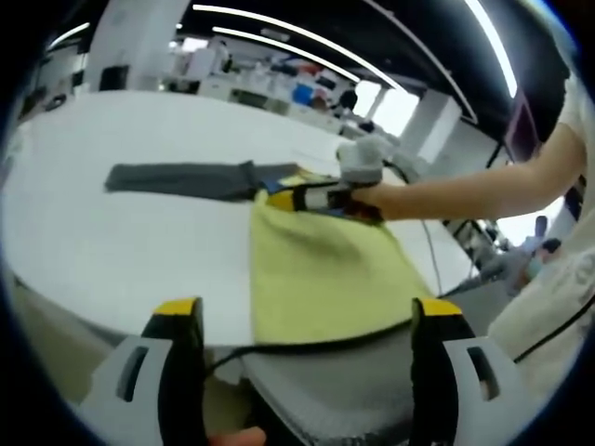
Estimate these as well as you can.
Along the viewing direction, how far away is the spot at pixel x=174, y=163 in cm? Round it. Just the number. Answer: 34
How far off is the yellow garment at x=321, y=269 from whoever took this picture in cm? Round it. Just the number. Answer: 29
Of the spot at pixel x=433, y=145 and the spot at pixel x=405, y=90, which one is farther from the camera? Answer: spot at pixel x=405, y=90
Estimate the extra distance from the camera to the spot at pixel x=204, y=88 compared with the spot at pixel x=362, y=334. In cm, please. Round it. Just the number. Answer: 150
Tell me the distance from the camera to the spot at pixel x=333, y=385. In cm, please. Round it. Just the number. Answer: 16
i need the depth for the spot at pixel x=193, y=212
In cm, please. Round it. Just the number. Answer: 27
